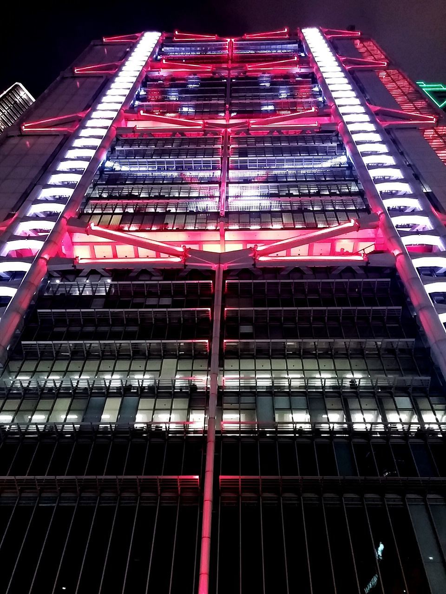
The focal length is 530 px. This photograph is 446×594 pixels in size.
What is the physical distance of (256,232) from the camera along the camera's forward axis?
48.6 metres

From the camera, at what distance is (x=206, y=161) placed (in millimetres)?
61406

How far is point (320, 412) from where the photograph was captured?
3106 centimetres

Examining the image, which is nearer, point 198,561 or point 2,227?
point 198,561

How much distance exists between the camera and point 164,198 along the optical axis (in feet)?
176

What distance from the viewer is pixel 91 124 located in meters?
68.2

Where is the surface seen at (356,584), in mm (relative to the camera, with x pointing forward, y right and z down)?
(22594, 5625, 12143)

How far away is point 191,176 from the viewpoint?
58.4 m

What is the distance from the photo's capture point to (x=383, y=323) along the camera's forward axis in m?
37.2

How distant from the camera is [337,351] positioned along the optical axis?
115ft

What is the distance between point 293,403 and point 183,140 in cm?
4361

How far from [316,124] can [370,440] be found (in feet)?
165

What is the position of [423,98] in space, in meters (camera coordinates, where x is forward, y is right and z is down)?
(75.94, 28.41, -28.21)

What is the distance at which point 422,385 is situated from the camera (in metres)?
32.4

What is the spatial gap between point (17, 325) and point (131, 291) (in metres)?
8.43

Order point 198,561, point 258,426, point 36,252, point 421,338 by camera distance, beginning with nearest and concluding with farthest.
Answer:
point 198,561
point 258,426
point 421,338
point 36,252

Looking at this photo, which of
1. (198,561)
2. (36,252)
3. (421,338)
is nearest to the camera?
(198,561)

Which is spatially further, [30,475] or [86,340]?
[86,340]

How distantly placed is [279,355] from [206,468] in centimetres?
1042

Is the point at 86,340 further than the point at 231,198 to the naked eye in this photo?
No

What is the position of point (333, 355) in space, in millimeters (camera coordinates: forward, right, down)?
(34875, 7197, 3834)

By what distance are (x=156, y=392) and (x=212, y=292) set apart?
35.0 feet

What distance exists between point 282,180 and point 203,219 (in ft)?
36.9
